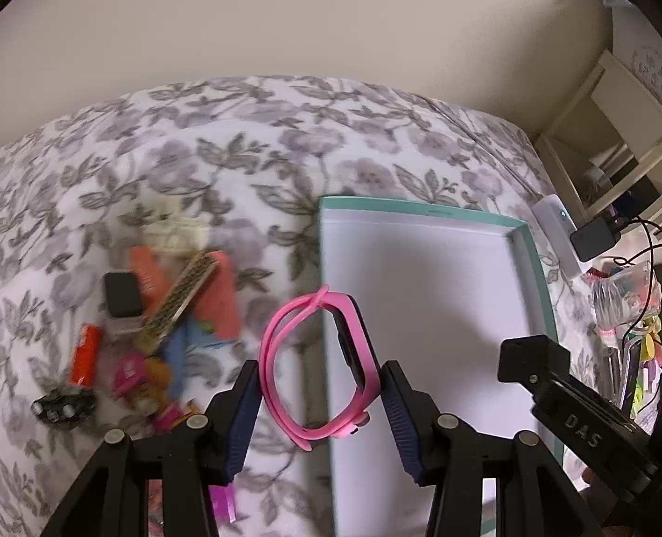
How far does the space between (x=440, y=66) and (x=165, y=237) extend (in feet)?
1.496

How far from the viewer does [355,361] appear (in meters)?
0.110

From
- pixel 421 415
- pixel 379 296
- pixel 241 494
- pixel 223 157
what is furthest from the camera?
pixel 223 157

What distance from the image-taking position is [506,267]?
26.9cm

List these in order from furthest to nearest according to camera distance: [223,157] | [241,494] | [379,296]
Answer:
1. [223,157]
2. [379,296]
3. [241,494]

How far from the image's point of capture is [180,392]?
169 mm

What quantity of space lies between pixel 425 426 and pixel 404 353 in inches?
5.95

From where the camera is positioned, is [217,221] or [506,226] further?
[506,226]

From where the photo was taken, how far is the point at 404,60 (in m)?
0.347

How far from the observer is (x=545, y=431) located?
0.655 feet

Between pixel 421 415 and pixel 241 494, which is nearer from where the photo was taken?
pixel 421 415

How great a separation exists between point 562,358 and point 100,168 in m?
0.469

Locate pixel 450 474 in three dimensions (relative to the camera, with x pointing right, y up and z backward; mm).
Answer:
(28, -46, -49)

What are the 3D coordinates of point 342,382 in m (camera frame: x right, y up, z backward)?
(0.009, -0.083, -0.199)

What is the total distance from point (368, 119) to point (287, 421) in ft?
1.119

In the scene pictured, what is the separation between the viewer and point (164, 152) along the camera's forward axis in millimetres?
261

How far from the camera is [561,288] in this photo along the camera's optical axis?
0.279 m

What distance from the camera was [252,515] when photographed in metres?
0.148

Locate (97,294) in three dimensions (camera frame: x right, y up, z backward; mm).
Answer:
(-208, -18, -194)

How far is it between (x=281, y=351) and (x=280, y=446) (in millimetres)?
72

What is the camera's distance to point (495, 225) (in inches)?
10.70

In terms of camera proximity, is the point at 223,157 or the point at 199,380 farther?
the point at 223,157

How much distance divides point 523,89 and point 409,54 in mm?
238
